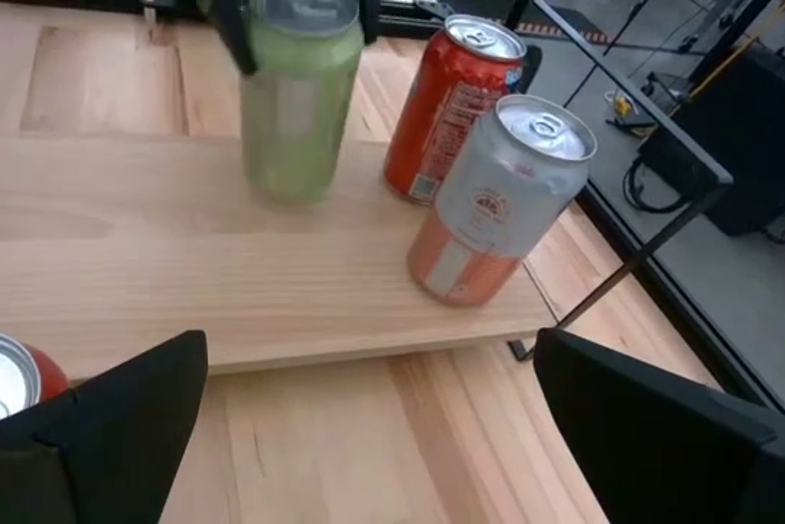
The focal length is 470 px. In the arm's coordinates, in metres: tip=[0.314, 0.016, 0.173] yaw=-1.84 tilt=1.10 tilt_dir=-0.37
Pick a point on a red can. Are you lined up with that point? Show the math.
Red can: at (470, 72)
Going straight down, the gripper lands at: (292, 515)
Gap right in the image ≈ 0.080 m
Gap up in the image ≈ 0.222 m
Image right, in the arm's axes = (cos(yaw), sin(yaw)) = (cos(-1.84), sin(-1.84)) = (-0.266, -0.964)
Image up, in the arm's axes = (-sin(yaw), cos(yaw)) = (0.964, -0.266)
Move = gap right × image right + gap up × image up = 0.080 × (-0.266, -0.964) + 0.222 × (0.964, -0.266) = (0.193, -0.136) m
Goal = tip + move = (0.314, 0.016) + (0.193, -0.136) = (0.507, -0.120) m
Distance to move = √(0.193² + (-0.136)²) = 0.236 m
Lined up (within 0.02 m)? 0.236 ≥ 0.02, so no
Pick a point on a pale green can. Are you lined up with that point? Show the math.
Pale green can: at (308, 41)
Going straight down, the gripper lands at: (292, 515)
Gap right in the image ≈ -0.022 m (as if seen from straight overhead; perspective puts the point's pixel right of the landing spot)
Gap up in the image ≈ 0.177 m
Image right, in the arm's axes = (cos(yaw), sin(yaw)) = (cos(-1.84), sin(-1.84)) = (-0.266, -0.964)
Image up, in the arm's axes = (-sin(yaw), cos(yaw)) = (0.964, -0.266)
Move = gap right × image right + gap up × image up = -0.022 × (-0.266, -0.964) + 0.177 × (0.964, -0.266) = (0.176, -0.026) m
Goal = tip + move = (0.314, 0.016) + (0.176, -0.026) = (0.490, -0.010) m
Distance to move = √(0.176² + (-0.026)²) = 0.178 m
Lined up (within 0.02 m)? 0.178 ≥ 0.02, so no
